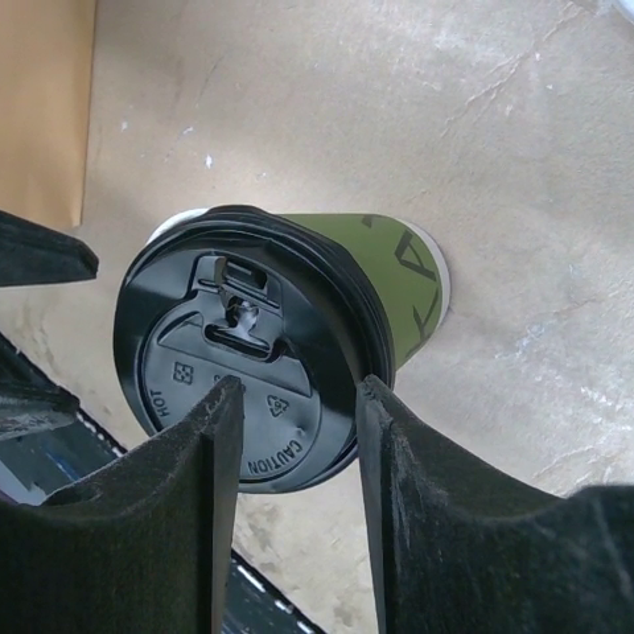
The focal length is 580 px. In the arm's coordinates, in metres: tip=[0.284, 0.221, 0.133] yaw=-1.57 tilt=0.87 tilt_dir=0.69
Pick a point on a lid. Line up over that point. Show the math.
Lid: pixel (243, 337)
Going straight down, the gripper lands at: (311, 378)
Offset right in the image ≈ -0.021 m
Offset up in the image ≈ 0.009 m
Image right, in the arm's axes = (cos(yaw), sin(yaw)) = (cos(-1.57), sin(-1.57)) = (0.001, -1.000)
Image up, in the arm's axes = (-sin(yaw), cos(yaw)) = (1.000, 0.001)
Move = offset right × image right + offset up × image up = -0.021 × (0.001, -1.000) + 0.009 × (1.000, 0.001) = (0.009, 0.021) m
Target = tip + move = (0.284, 0.221) + (0.009, 0.021) = (0.293, 0.242) m
Distance to move = √(0.009² + 0.021²) = 0.023 m
Lined up before moving (within 0.02 m)? 0.023 ≥ 0.02, so no
